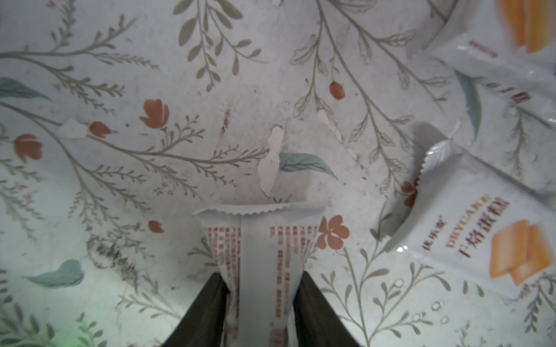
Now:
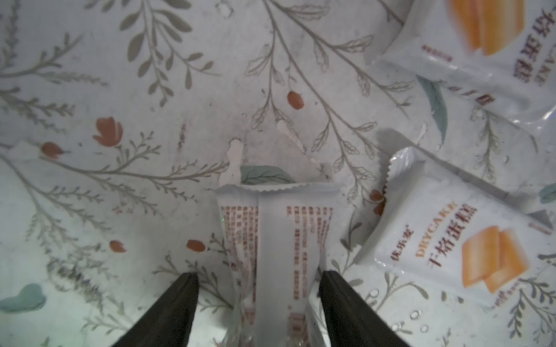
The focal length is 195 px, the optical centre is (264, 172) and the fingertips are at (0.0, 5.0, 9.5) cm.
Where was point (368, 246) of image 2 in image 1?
[398, 236]
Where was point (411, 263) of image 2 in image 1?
[441, 253]
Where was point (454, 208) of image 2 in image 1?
[487, 201]
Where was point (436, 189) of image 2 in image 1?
[472, 181]
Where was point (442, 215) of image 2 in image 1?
[475, 207]
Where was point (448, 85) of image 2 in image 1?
[487, 82]
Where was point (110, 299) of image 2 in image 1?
[145, 278]
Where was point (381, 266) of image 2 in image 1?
[411, 255]
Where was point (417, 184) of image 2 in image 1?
[454, 176]
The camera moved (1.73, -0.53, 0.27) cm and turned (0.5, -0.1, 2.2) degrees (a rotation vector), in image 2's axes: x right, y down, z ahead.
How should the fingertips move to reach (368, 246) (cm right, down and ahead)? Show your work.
Same point in image 1: (398, 236)
Lens distortion: small
With the camera's turn undone = (398, 236) rotated by (-0.5, 0.1, -2.2) degrees = (401, 233)
Disparity in x = 401 - 368 = 33 px
Pixels from centre = 401 - 264 = 137 px
Depth = (focal length * move right - pixels from centre * move ahead) / disparity = (195 * 1.73 - 137 * 0.27) / 33 = (337.35 - 36.99) / 33 = 300.36 / 33 = 9.1 cm
Right of the camera: about 4.9 cm
Down from the camera: about 3.3 cm
Offset = (right, down, depth) - fingertips = (4.9, 3.3, 9.1) - (0.0, 5.0, 9.5) = (4.9, -1.7, -0.4) cm
Between the fingers? maybe
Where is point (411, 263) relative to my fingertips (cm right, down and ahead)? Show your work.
Same point in image 1: (441, 253)
Lens distortion: small
With the camera's turn undone = (441, 253) rotated by (-0.5, 0.1, -2.2) degrees = (445, 248)
Disparity in x = 445 - 411 = 34 px
Pixels from centre = 445 - 264 = 181 px
Depth = (focal length * move right - pixels from centre * move ahead) / disparity = (195 * 1.73 - 181 * 0.27) / 34 = (337.35 - 48.87) / 34 = 288.48 / 34 = 8.5 cm
Right of the camera: about 6.4 cm
Down from the camera: about 3.8 cm
Offset = (right, down, depth) - fingertips = (6.4, 3.8, 8.5) - (0.0, 5.0, 9.5) = (6.4, -1.2, -1.0) cm
Between the fingers? no
